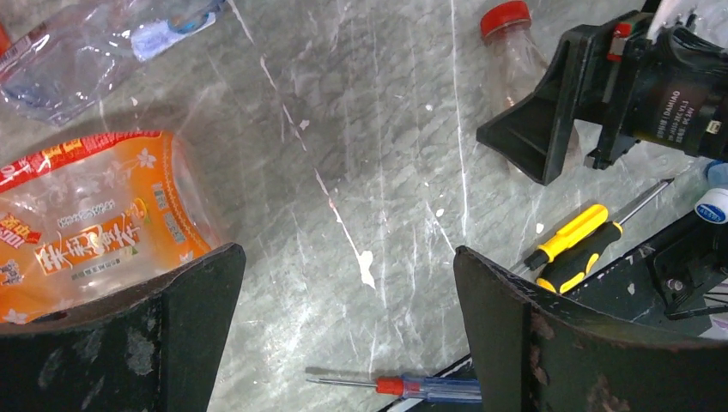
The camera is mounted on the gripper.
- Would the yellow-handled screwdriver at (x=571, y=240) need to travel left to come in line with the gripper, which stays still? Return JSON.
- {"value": true}
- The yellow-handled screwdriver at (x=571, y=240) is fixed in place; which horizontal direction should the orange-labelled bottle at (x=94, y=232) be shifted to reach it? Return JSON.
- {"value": "right"}
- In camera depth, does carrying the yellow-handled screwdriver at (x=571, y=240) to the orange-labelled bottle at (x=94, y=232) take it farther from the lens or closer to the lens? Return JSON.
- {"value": "closer"}
